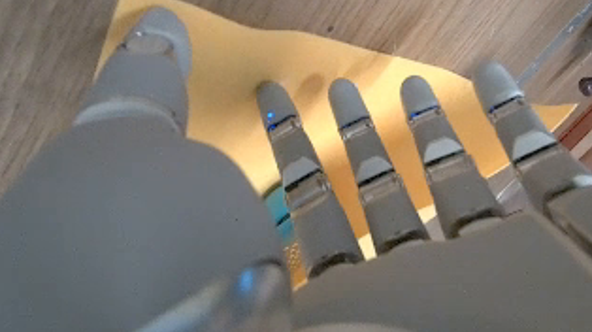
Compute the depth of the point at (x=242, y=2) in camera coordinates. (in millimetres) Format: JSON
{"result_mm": 148}
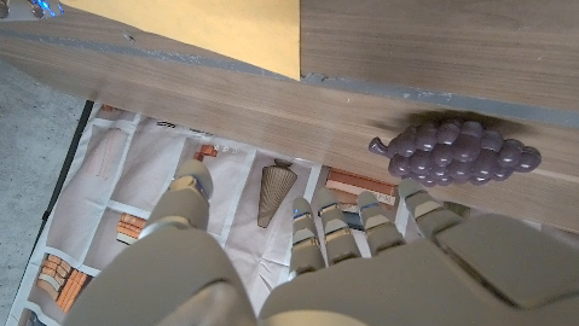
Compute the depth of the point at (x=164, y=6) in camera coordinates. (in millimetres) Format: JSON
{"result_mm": 267}
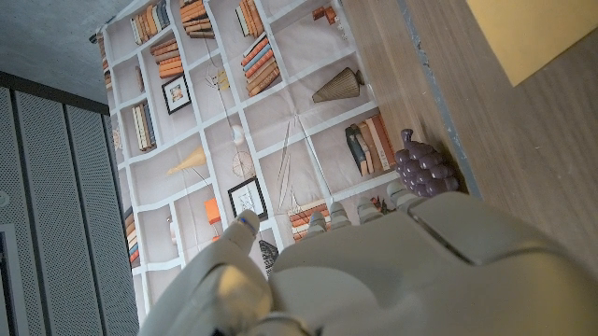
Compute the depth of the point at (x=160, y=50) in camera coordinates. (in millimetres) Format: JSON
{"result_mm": 680}
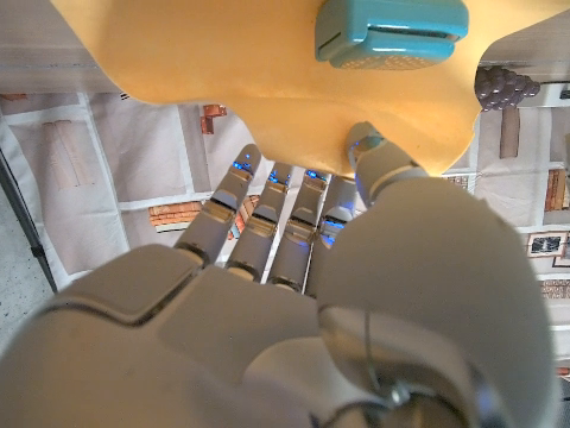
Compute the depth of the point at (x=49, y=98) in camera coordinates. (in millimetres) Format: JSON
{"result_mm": 534}
